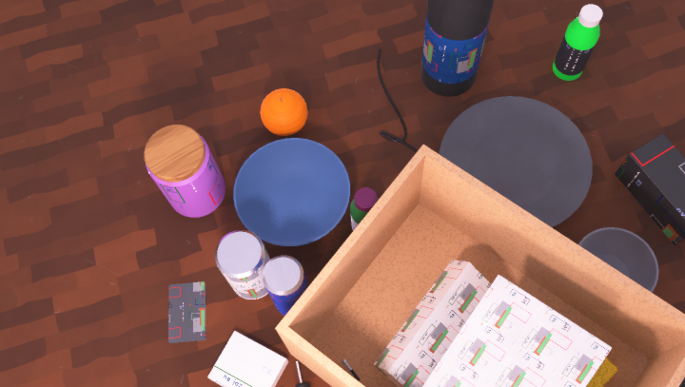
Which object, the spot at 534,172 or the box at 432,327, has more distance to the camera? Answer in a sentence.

The spot at 534,172 is the farther one.

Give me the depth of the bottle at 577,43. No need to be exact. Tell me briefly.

About 109 cm from the camera.

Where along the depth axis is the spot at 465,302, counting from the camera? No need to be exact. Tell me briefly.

Looks like 98 cm.

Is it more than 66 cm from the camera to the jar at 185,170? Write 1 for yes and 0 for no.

1

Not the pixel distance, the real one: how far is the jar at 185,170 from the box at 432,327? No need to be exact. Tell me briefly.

Estimated: 38 cm.

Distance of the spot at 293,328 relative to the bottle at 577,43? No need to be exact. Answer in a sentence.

I'd say 58 cm.

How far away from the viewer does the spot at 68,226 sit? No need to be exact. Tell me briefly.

Roughly 112 cm.

